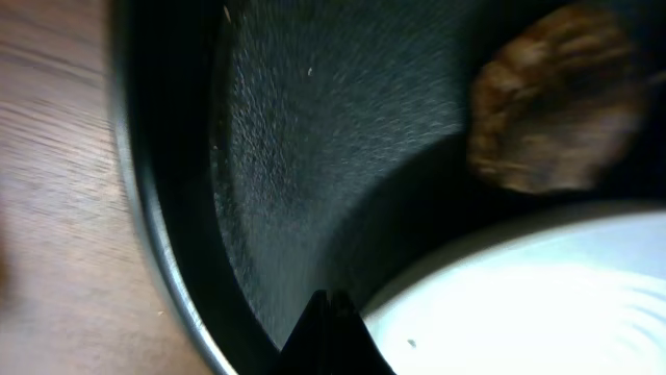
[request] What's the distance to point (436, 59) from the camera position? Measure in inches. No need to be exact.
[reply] 4 in
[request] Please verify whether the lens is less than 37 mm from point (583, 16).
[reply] No
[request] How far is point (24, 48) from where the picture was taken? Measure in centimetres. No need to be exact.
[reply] 10 cm
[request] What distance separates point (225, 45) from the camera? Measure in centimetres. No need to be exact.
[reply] 9 cm
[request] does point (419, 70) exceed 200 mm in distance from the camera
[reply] No
